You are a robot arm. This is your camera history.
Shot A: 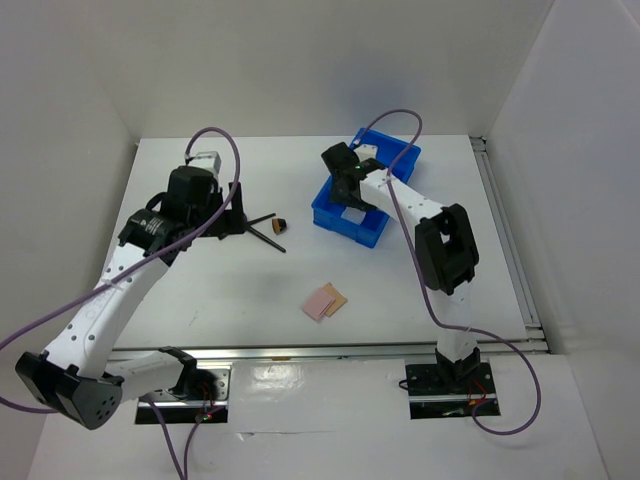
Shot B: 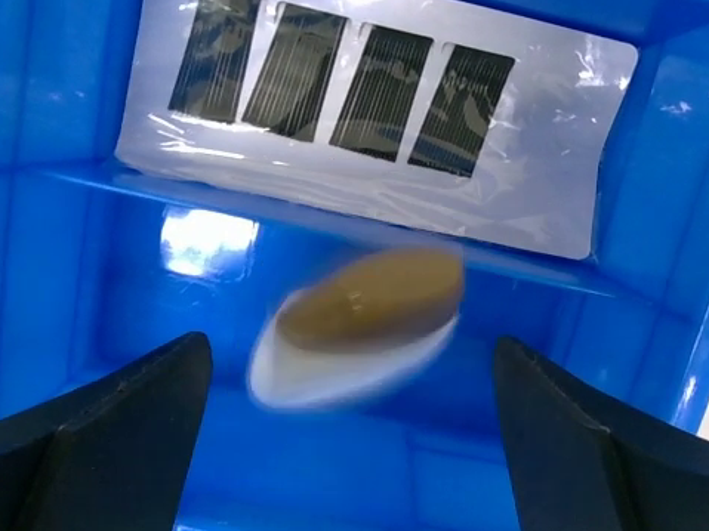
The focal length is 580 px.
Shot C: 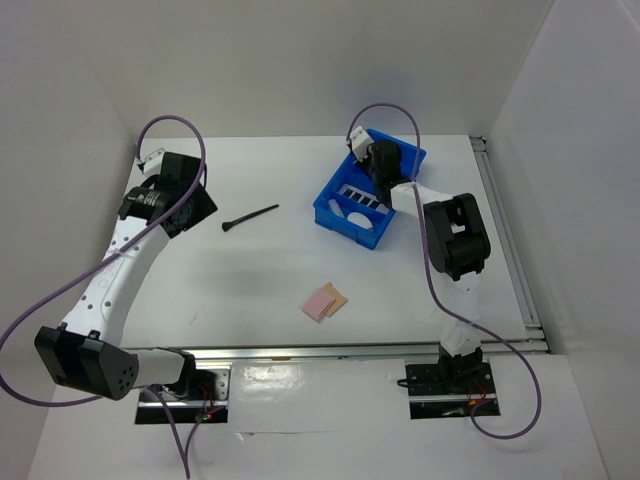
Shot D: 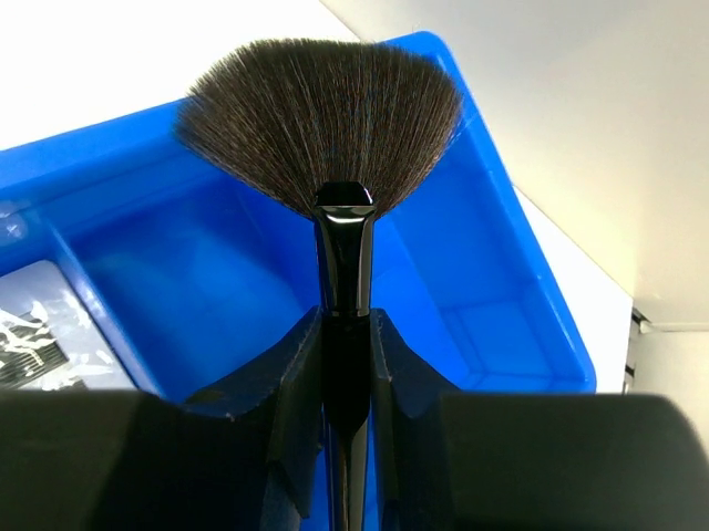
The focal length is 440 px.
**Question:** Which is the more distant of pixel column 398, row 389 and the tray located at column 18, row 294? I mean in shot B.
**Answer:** My answer is pixel column 398, row 389.

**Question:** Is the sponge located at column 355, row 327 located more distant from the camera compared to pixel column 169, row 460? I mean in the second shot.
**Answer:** Yes

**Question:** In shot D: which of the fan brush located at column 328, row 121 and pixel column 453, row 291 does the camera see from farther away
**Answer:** I'd go with pixel column 453, row 291.

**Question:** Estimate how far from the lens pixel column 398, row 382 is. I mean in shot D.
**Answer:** 0.083 m, roughly.

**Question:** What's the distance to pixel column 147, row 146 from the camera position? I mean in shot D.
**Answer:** The camera is 0.123 m from pixel column 147, row 146.

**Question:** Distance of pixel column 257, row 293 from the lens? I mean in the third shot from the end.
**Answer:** Estimated at 0.222 m.

